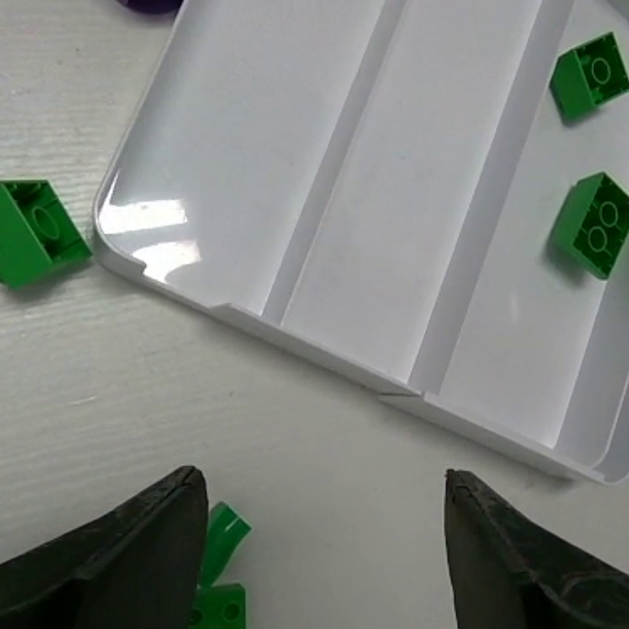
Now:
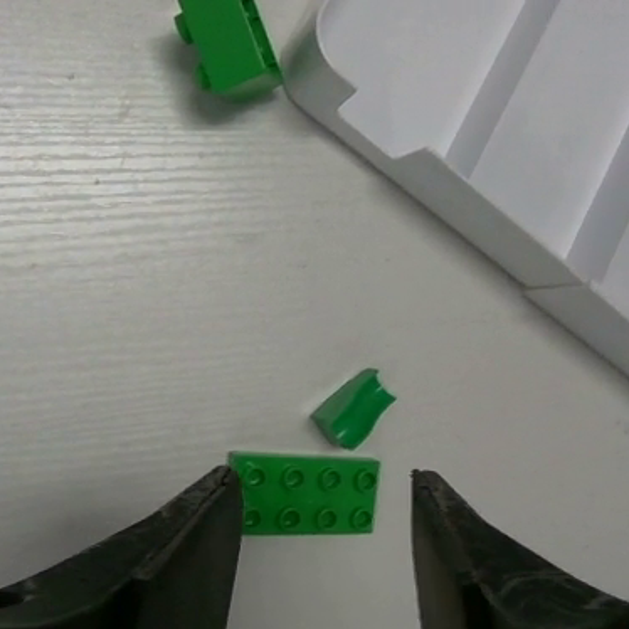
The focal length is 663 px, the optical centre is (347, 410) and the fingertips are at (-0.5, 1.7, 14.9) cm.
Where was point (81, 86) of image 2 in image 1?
out of view
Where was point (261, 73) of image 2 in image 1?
[50, 265]
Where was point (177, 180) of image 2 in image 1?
[1, 361]
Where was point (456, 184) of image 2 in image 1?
[270, 328]
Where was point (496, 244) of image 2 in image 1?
[334, 366]
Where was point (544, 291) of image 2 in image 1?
[395, 398]
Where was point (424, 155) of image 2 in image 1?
[230, 308]
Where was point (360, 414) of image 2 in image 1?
[216, 549]
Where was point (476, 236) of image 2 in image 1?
[314, 360]
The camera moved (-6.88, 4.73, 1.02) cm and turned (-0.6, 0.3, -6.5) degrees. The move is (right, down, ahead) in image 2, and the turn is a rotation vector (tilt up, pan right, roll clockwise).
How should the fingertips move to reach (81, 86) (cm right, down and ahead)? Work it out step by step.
In image 1: out of view, so can't triangulate
Depth ≈ 22.2 cm
Right of the camera ≈ -9.0 cm
Down from the camera ≈ -11.0 cm
From the fingertips = (right, down, depth) - fingertips = (-9.0, -11.0, 22.2) - (-0.5, 1.7, 14.9) = (-8.5, -12.7, 7.3) cm
Between the fingers? no
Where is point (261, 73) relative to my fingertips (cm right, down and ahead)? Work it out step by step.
In image 1: (50, 265)
Lens distortion: small
Corrected for the turn = (50, 265) rotated by (0.6, -0.3, 6.5) degrees = (64, 224)
Disparity in x = 64 - 261 = -197 px
Pixels from centre = 64 - 347 = -283 px
Depth = (focal length * move right - pixels from centre * move ahead) / disparity = (663 * (-6.88) - (-283) * 1.02) / (-197) = (-4561.44 - (-288.66)) / (-197) = -4272.78 / (-197) = 21.7 cm
Right of the camera = (x - centre x) * depth / focal length = (261 - 347) * 21.7 / 663 = -2.8 cm
Down from the camera = (y - centre y) * depth / focal length = (73 - 410) * 21.7 / 663 = -11.0 cm
From the fingertips = (right, down, depth) - fingertips = (-2.8, -11.0, 21.7) - (-0.5, 1.7, 14.9) = (-2.3, -12.7, 6.8) cm
Between the fingers? no
